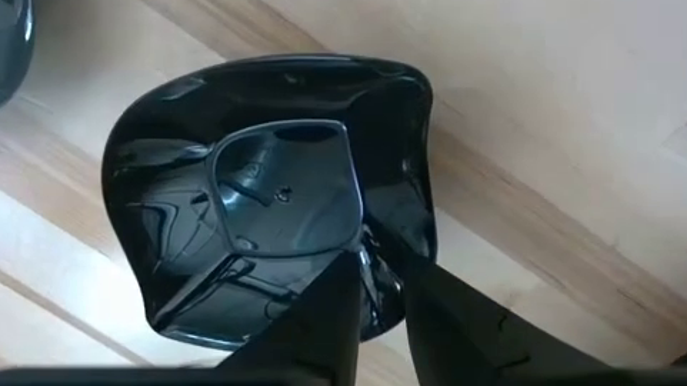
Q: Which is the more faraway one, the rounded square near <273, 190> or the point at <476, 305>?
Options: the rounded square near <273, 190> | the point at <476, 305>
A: the rounded square near <273, 190>
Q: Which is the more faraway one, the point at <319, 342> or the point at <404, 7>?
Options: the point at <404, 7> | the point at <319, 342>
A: the point at <404, 7>
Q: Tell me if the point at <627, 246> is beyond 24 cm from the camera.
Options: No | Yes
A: No
